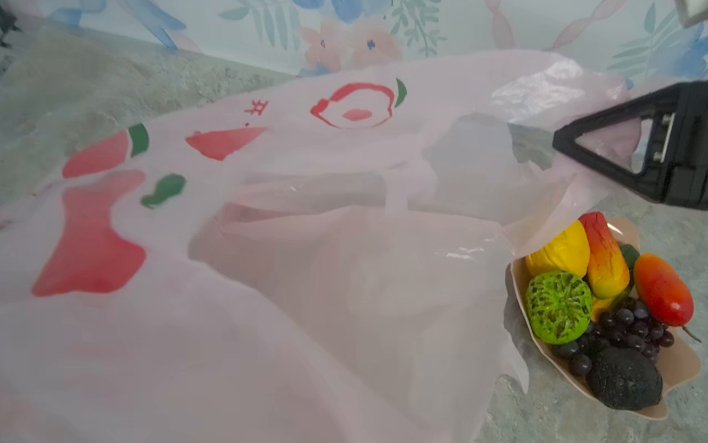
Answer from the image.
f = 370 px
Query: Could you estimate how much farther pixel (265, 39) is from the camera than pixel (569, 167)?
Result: 29.5 centimeters
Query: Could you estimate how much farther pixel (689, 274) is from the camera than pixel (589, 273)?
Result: 13.5 centimeters
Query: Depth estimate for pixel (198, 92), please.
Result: 50.6 centimeters
